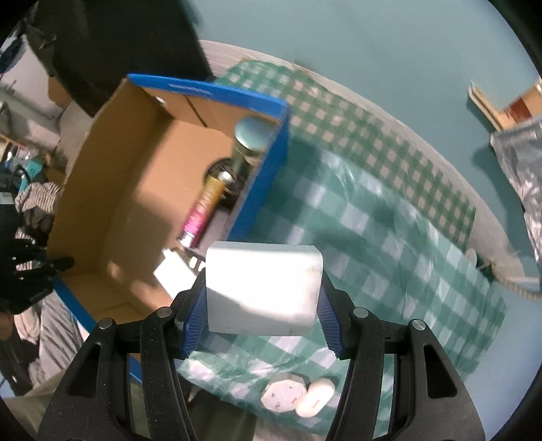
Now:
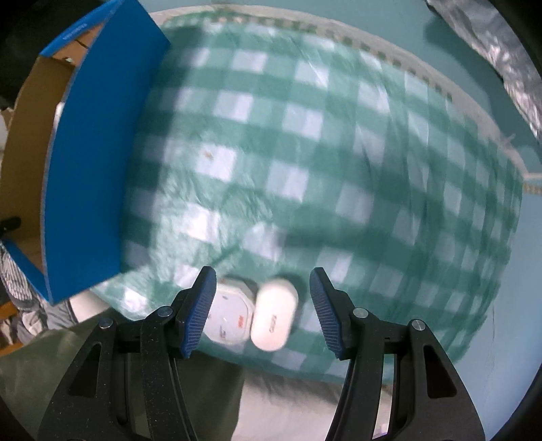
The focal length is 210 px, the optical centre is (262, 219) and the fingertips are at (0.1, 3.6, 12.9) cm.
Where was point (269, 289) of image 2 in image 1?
[318, 384]
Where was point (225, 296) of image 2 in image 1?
[291, 387]
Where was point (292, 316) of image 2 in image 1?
[328, 400]
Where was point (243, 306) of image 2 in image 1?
[300, 393]
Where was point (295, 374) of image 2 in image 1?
[308, 429]
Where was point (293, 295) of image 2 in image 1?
[332, 388]
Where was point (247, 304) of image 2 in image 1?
[303, 392]
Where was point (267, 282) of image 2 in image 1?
[317, 379]
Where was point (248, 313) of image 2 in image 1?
[301, 397]
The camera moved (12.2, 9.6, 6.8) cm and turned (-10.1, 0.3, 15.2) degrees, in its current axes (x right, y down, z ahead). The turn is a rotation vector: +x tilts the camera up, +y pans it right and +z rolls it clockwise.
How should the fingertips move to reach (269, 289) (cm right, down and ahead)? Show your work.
Same point in image 1: (318, 384)
Lens distortion: too large to triangulate
Depth ~ 17.1 cm
Right of the camera ~ 0.6 cm
Down from the camera ~ 5.9 cm
Offset = (right, down, depth) - fingertips = (0.6, 5.9, 17.1) - (0.1, 3.6, 12.9) = (0.5, 2.3, 4.2) cm
Would the fingertips close on that exact spot? no
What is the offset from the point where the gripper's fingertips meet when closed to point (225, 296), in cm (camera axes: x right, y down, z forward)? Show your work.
Same point in image 1: (291, 387)
Lens distortion: too large to triangulate
Depth ~ 17.8 cm
Right of the camera ~ -3.4 cm
Down from the camera ~ 6.9 cm
Offset = (right, down, depth) - fingertips = (-3.4, 6.9, 17.8) - (0.1, 3.6, 12.9) = (-3.5, 3.3, 4.9) cm
Would the fingertips close on that exact spot? no
